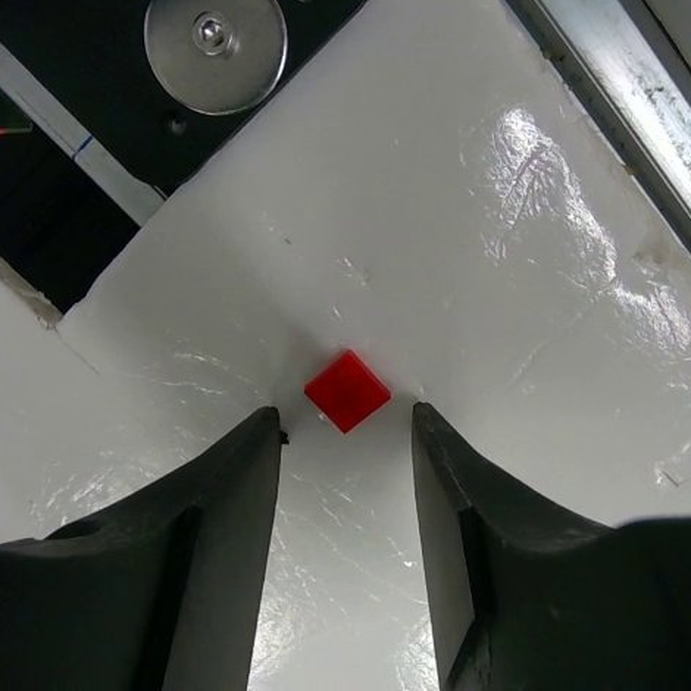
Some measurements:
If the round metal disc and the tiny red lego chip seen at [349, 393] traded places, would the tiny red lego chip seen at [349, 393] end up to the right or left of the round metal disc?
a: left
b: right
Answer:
a
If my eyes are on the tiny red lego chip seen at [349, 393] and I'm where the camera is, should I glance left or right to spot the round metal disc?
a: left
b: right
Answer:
a
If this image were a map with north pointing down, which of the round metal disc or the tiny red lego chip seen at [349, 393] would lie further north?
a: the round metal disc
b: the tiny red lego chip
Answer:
b
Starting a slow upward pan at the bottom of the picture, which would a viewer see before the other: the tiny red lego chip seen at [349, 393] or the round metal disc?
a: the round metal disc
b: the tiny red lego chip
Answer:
b
